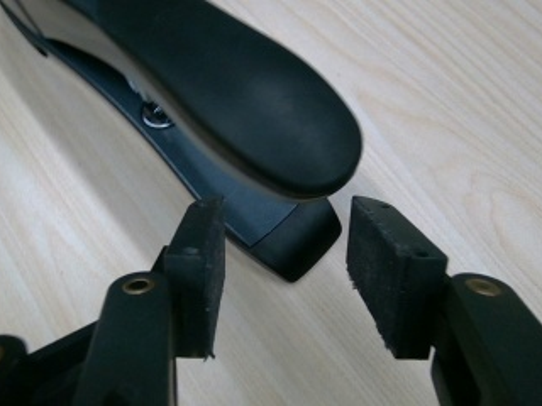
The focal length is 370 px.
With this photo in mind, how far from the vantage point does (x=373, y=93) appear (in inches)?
8.24

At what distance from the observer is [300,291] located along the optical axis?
178 mm

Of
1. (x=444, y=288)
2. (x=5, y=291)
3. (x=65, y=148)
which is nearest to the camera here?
(x=444, y=288)

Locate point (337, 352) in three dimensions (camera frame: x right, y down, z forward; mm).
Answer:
(31, 70, 172)

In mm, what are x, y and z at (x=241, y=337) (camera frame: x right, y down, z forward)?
(-14, 63, 172)

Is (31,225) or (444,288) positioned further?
(31,225)

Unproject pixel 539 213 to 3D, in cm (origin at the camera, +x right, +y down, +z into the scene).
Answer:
(13.8, 0.6, 19.5)

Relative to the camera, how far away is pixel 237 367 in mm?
168

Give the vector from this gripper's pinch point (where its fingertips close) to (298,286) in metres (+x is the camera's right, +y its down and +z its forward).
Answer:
(0.010, 0.032, 0.066)

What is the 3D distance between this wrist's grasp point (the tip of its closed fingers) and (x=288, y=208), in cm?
6.2

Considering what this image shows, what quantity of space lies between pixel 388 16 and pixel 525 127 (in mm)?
101

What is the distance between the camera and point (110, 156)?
7.59 inches

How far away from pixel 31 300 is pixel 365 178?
0.583 ft

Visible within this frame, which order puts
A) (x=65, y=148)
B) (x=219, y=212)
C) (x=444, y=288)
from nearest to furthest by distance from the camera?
1. (x=444, y=288)
2. (x=219, y=212)
3. (x=65, y=148)

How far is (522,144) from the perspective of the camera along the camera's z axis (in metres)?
0.205

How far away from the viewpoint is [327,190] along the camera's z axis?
0.292 feet

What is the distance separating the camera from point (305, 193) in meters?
0.088

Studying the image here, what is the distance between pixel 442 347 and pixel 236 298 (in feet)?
0.383

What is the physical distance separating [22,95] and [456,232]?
0.247 metres

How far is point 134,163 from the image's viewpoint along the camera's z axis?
0.631 ft

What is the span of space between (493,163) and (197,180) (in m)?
0.157

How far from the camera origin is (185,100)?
3.60 inches

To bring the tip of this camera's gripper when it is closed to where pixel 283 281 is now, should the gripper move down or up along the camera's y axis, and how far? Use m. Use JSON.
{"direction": "down", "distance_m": 0.030}

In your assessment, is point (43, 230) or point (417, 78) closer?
point (43, 230)

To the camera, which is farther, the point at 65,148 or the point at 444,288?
the point at 65,148

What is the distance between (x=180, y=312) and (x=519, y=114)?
8.61 inches

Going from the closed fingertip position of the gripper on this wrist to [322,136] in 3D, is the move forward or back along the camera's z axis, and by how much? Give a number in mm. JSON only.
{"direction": "back", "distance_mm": 23}
